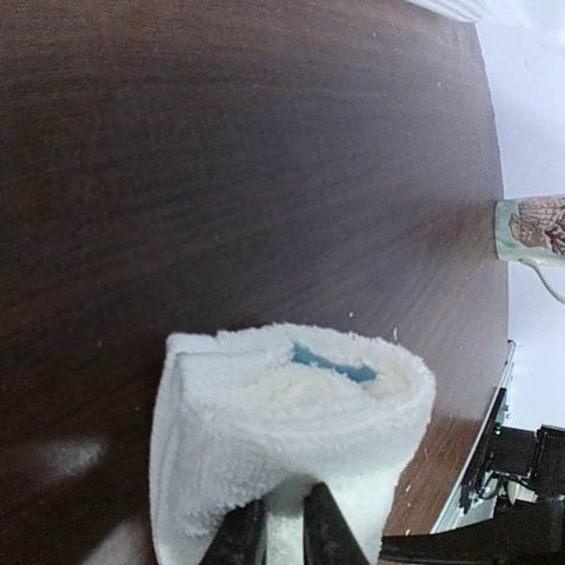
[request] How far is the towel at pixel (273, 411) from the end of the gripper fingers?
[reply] 1.3 in
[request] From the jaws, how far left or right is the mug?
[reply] right 11.8 in
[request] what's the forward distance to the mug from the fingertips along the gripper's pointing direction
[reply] 11.4 in
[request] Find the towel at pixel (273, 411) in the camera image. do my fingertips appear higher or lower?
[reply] lower
